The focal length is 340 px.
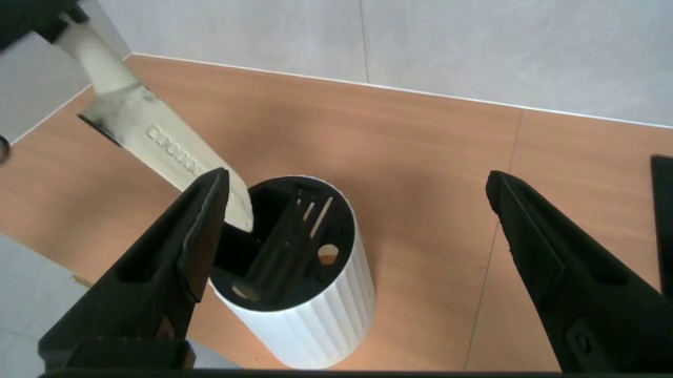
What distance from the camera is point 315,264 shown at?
0.288m

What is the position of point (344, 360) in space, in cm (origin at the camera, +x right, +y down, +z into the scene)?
(1.2, 21.7, 42.9)

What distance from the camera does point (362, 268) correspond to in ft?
1.071

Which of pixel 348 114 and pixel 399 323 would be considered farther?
pixel 348 114

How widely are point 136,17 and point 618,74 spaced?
1.017 m

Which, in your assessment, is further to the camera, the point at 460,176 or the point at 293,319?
the point at 460,176

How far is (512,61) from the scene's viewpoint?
1.845 ft

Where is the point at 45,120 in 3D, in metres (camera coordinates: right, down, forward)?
(-0.717, -0.166, 0.852)

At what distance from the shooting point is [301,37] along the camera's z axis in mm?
685

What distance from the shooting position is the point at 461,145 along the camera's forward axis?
58.3cm

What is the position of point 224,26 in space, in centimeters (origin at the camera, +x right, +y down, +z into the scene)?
(-24.1, -35.1, 75.3)

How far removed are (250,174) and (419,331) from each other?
0.377 metres

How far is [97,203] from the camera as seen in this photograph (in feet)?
2.202

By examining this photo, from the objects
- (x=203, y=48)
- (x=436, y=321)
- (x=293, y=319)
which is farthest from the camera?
(x=203, y=48)

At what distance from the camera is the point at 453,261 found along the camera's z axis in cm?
47.5

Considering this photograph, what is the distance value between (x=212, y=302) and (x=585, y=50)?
2.170ft

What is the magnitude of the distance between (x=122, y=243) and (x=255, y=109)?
0.355 metres

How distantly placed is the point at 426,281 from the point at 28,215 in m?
0.784

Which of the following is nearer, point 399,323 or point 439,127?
point 399,323

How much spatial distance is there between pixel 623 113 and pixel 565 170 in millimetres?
143

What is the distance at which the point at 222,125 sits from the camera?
71.8cm

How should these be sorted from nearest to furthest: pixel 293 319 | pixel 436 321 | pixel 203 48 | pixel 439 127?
pixel 293 319 < pixel 436 321 < pixel 439 127 < pixel 203 48

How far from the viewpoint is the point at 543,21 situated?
0.506 metres
